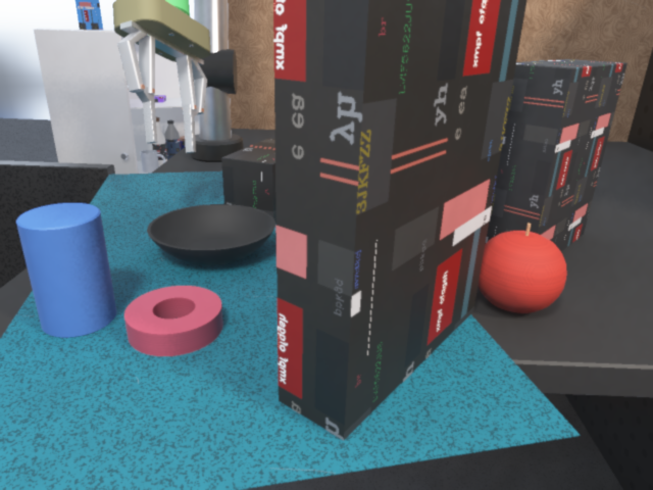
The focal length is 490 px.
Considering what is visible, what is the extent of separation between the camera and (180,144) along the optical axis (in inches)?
94.30

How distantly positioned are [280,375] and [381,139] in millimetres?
161

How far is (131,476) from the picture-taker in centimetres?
26.2

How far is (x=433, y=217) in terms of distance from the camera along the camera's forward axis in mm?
303

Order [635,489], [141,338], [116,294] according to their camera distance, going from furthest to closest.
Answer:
1. [635,489]
2. [116,294]
3. [141,338]

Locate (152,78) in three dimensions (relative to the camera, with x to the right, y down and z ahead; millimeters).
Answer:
(-179, -172, 509)

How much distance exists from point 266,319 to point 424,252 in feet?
0.521

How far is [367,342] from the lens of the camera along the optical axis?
278mm

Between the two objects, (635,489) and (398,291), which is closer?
(398,291)

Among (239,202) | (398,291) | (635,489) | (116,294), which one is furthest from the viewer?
(635,489)

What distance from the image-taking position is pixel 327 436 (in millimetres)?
292

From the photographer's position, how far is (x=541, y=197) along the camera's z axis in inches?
18.00

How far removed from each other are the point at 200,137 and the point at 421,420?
0.706 m

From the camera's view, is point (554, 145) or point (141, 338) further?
point (554, 145)

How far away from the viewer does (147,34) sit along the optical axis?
0.508 meters

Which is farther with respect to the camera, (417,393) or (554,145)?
(554,145)

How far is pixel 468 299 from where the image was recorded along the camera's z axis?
0.405 metres

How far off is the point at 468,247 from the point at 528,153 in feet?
0.471

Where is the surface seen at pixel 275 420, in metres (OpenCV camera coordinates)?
(-0.031, 0.107, 0.303)

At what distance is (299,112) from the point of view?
0.235m

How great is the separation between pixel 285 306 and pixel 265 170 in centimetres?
31.6

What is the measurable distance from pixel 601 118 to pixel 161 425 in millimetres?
502

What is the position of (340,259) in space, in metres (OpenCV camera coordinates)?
(0.007, 0.007, 0.247)
